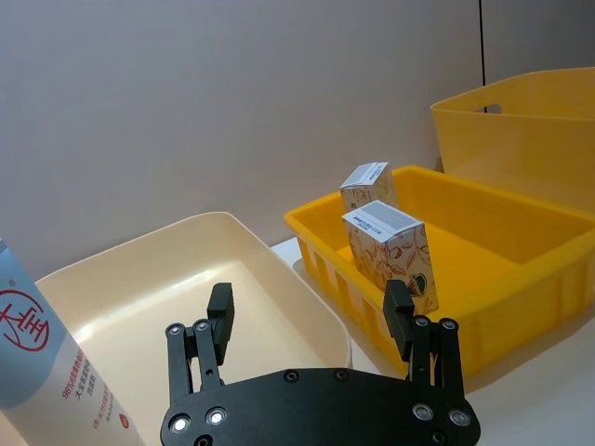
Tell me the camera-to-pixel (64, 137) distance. Roughly 38.3 centimetres.
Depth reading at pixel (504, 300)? Roughly 21.8 centimetres.
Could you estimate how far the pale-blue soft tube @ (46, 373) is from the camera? Roughly 19.2 centimetres.
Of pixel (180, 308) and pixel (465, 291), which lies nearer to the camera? Pixel (465, 291).
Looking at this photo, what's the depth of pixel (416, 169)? Roughly 43.7 centimetres.
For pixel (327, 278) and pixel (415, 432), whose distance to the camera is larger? Pixel (327, 278).
